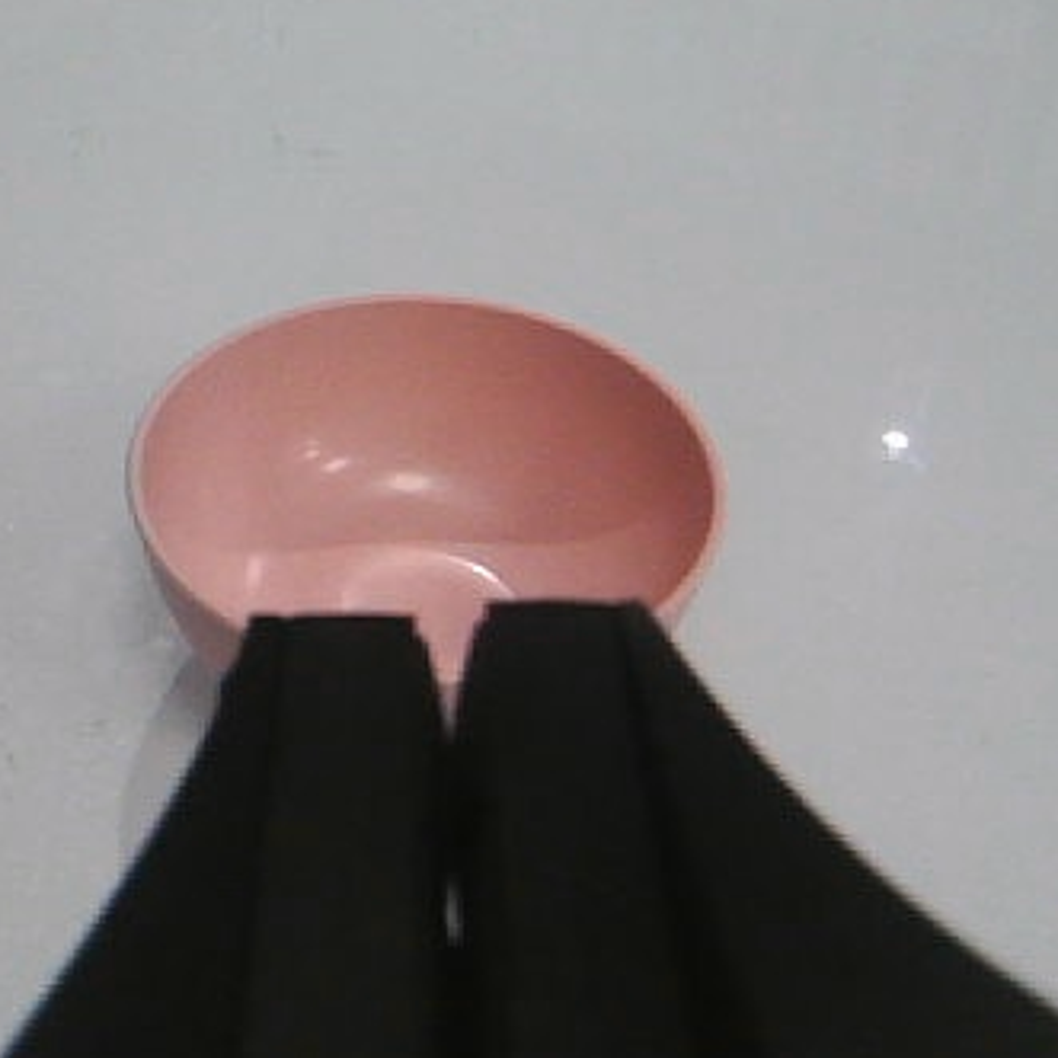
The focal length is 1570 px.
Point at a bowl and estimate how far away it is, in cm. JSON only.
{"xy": [433, 461], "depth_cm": 41.8}
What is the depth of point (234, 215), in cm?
55.0
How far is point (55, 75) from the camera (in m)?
0.632
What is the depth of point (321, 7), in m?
0.704
